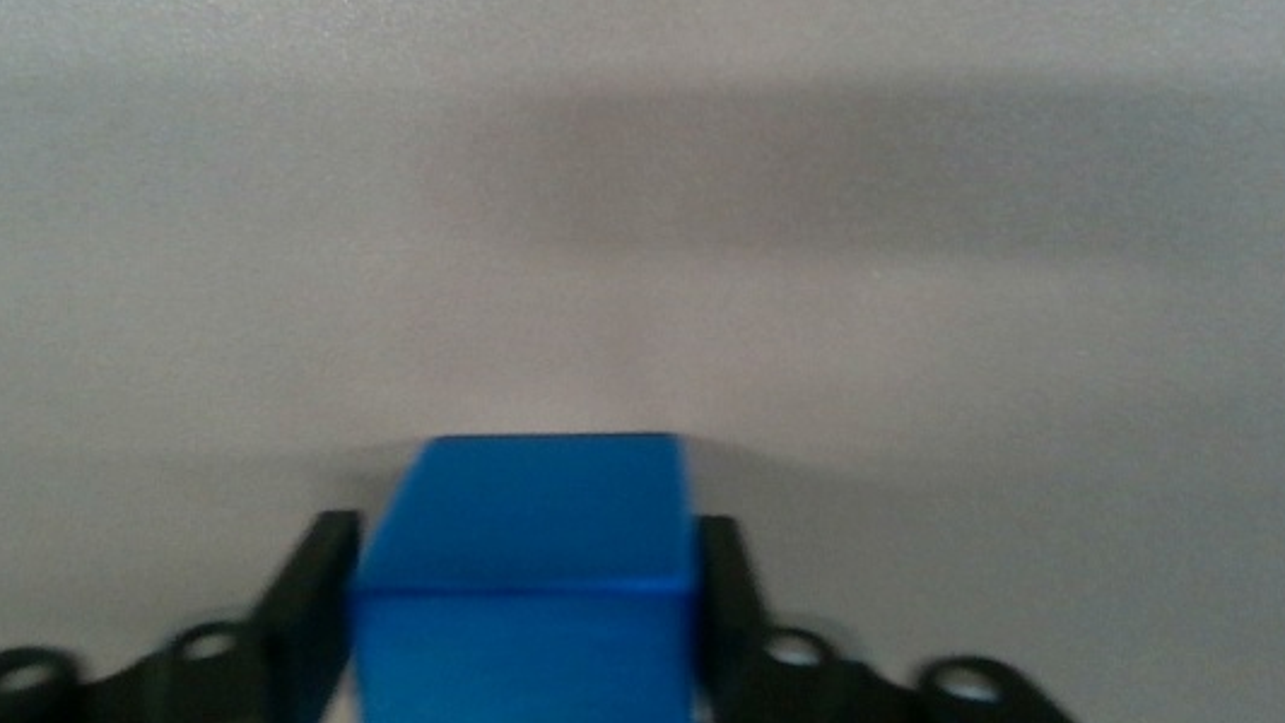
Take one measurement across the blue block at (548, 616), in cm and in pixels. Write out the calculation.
Real size ≈ 4.6 cm
Edge pixels: (355, 616), (693, 616)
Apparent size = 693 - 355 = 338 px
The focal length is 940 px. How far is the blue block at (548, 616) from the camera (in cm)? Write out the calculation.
Distance from the camera = focal length * real size / apparent size = 940 * 4.6 / 338 = 12.8 cm
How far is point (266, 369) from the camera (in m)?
0.170
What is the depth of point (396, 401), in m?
0.170
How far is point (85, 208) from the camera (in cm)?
16.5
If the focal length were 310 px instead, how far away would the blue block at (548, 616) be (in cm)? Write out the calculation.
Distance from the camera = focal length * real size / apparent size = 310 * 4.6 / 338 = 4.2 cm
